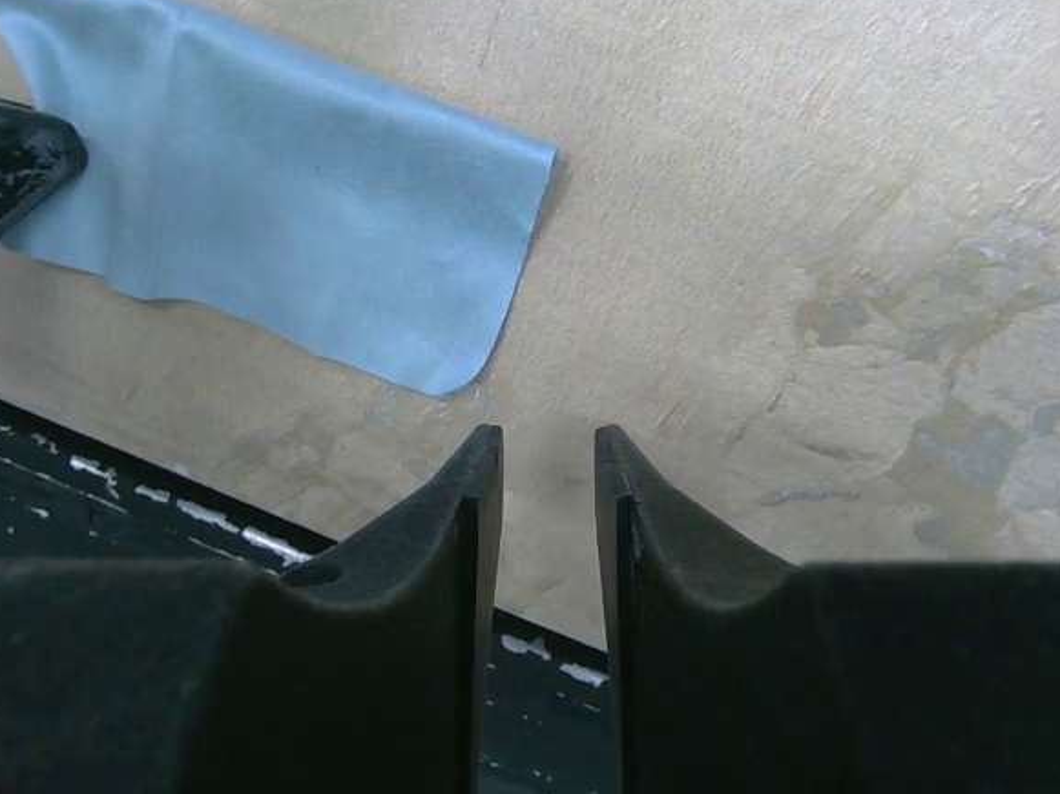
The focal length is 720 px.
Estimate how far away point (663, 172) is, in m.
0.161
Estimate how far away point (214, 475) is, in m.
0.193
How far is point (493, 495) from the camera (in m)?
0.120
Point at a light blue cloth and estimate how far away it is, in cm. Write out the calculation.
Pixel: (269, 183)
Edge pixels: (43, 110), (520, 269)
Size in pixels = √((520 - 43)² + (269 - 110)²) = 503 px
Physical size ≈ 12.4 cm
Distance from the camera = focal length × physical size / size in pixels = 720 × 12.4 / 503 = 17.7 cm
